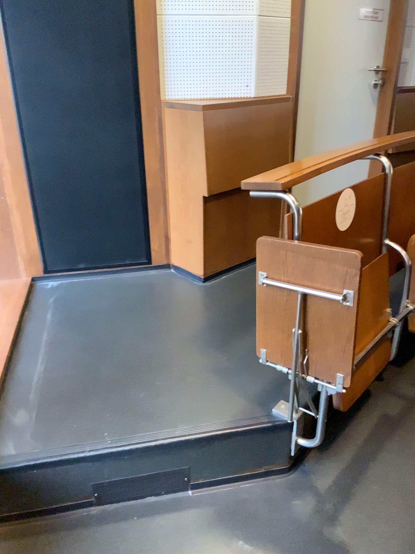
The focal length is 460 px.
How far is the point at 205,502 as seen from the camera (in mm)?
1502

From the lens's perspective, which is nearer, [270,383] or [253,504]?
[253,504]

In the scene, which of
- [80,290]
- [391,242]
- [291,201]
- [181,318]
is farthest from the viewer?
[80,290]

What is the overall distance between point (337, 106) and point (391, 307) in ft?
5.51

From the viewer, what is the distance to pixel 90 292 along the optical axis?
7.77ft

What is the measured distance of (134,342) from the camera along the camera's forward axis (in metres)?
1.95

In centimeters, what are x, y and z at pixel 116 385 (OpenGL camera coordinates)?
(-33, -42, -169)

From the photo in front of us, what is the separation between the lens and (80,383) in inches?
66.8

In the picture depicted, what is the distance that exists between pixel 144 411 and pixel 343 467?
28.4 inches

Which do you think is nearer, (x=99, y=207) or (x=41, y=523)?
(x=41, y=523)

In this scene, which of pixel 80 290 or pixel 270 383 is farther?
pixel 80 290

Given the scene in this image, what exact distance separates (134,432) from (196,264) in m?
1.14

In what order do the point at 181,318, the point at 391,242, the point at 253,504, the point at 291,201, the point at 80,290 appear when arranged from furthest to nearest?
the point at 80,290 → the point at 181,318 → the point at 391,242 → the point at 253,504 → the point at 291,201

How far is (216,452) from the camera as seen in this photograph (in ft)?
4.93

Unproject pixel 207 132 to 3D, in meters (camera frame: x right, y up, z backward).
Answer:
(0.00, 0.64, -2.15)

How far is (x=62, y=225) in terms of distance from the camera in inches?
94.3

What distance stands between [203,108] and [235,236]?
0.71m

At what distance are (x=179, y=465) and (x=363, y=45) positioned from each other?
8.63 ft

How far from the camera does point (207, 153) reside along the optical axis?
2.19m

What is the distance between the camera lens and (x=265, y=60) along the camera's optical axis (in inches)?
93.0

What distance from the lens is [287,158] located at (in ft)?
8.63

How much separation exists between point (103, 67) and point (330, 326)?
5.28ft

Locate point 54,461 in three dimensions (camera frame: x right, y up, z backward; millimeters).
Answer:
(-456, -567, -1385)
